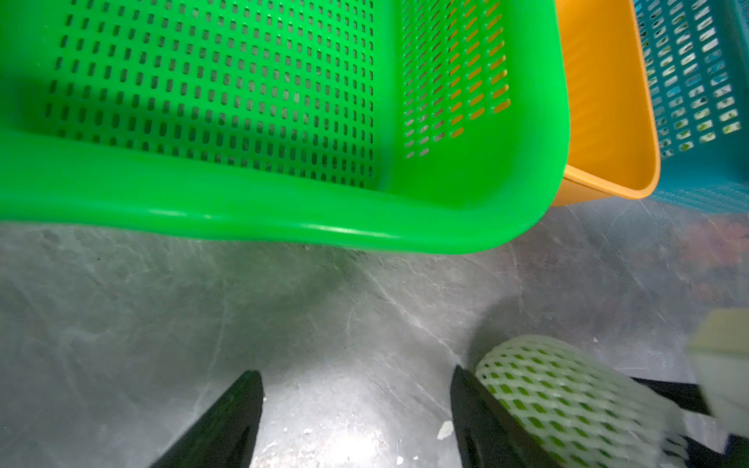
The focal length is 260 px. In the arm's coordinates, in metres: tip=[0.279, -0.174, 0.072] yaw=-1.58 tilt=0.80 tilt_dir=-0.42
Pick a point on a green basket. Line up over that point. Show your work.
Green basket: at (170, 104)
Spot straight below the gripper: (323, 356)
Gap right in the image: about -0.088 m
Gap up in the image: about 0.124 m
Image right, in the arm's axes = (cos(yaw), sin(yaw)) = (cos(-1.58), sin(-1.58)) = (-0.009, -1.000)
Image up, in the arm's axes = (-sin(yaw), cos(yaw)) = (1.000, -0.009)
Move = gap right * image right + gap up * image up = -0.088 * (-0.009, -1.000) + 0.124 * (1.000, -0.009) = (0.125, 0.087) m
New position = tip + move = (0.279, -0.174) + (0.125, 0.087) = (0.404, -0.087) m
Distance to move = sqrt(0.125^2 + 0.087^2) = 0.152 m
Lined up before the move (within 0.02 m)? 0.152 >= 0.02, so no
